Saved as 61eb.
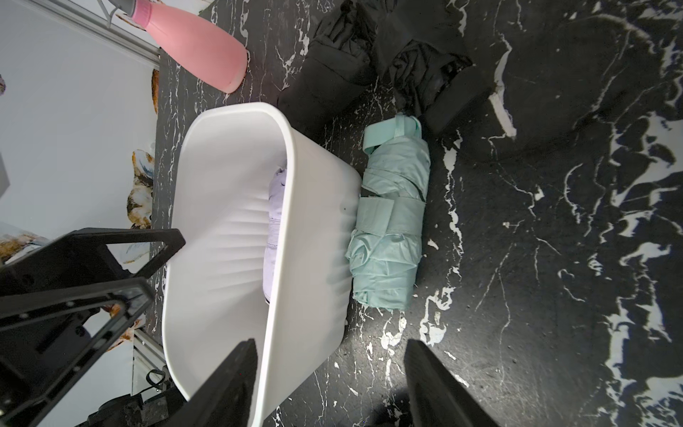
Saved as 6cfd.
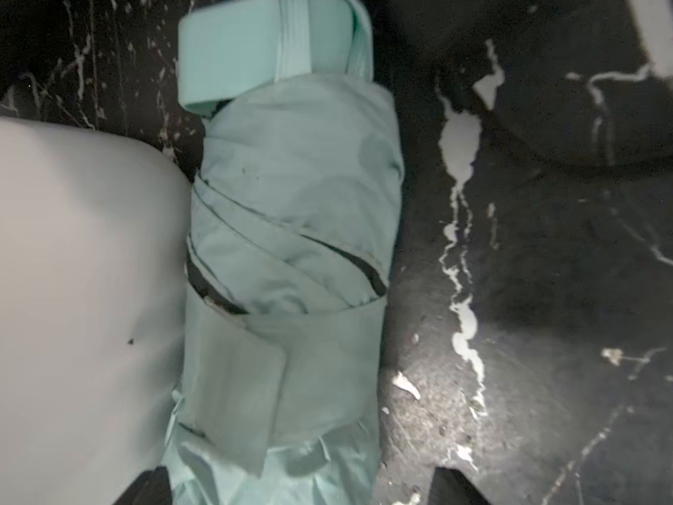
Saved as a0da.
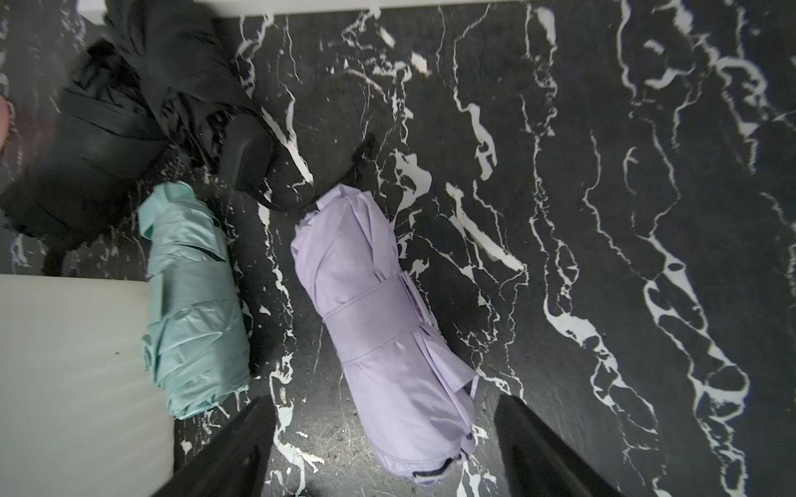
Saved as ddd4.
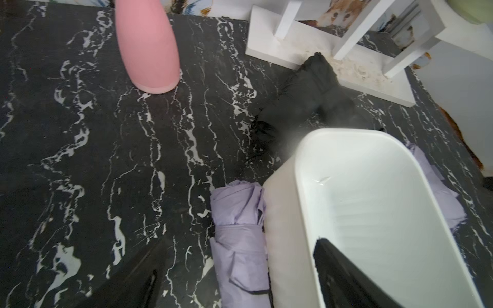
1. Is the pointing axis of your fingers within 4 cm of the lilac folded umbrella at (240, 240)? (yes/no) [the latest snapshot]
no
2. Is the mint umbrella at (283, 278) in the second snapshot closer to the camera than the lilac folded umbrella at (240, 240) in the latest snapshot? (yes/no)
yes
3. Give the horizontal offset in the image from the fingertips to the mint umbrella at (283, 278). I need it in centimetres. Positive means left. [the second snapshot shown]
0.5
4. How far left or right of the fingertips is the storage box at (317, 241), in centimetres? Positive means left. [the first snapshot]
1.3
